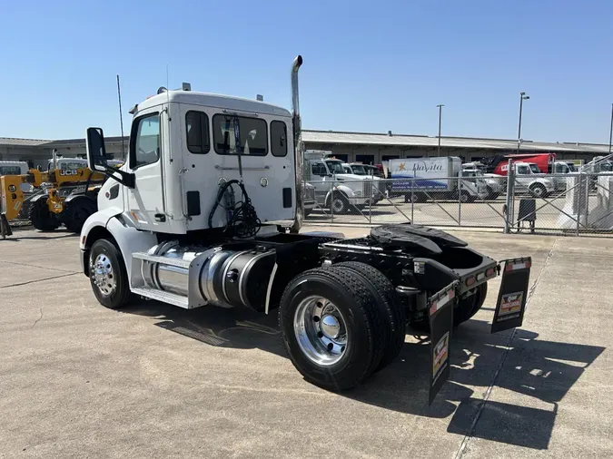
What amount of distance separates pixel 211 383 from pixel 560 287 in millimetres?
5820

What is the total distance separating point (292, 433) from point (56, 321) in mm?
4301

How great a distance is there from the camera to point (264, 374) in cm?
464

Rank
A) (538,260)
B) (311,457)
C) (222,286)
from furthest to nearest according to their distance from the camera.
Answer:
(538,260) → (222,286) → (311,457)

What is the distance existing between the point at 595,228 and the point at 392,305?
1238 cm

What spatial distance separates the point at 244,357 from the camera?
5078 mm

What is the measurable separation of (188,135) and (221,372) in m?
2.75

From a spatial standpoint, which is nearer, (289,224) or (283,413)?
(283,413)

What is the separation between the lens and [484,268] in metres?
4.69

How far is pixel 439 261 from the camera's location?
16.4 feet

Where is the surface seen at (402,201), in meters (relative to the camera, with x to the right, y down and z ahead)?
(5.63, -1.62, 29.02)

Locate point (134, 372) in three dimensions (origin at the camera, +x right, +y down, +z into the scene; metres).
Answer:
(-1.64, 1.37, 4.75)

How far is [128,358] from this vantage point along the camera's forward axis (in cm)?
511

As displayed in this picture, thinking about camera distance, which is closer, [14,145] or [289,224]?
[289,224]

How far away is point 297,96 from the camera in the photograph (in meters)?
6.45

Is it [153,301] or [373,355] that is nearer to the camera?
[373,355]

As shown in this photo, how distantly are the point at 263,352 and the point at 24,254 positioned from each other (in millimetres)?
9900

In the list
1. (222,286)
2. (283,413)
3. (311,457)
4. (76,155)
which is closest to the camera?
(311,457)

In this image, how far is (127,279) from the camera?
669 cm

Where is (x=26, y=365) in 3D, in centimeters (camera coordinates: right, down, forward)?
(-282, 137, 500)

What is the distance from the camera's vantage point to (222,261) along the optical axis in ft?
18.0

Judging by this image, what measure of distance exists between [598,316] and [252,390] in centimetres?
457

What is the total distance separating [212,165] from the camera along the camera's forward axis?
6.03 meters
